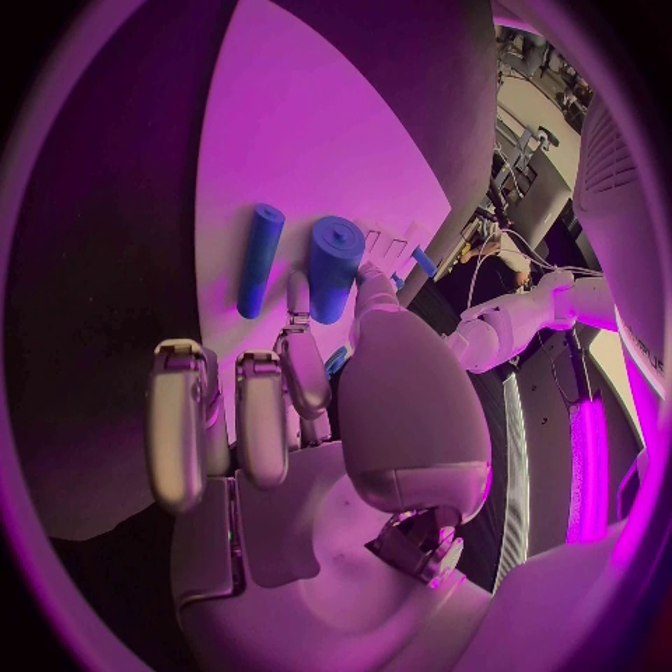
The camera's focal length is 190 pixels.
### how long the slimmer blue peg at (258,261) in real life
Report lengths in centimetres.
Around 4.8 centimetres

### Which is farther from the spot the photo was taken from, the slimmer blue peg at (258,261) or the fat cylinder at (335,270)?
The fat cylinder

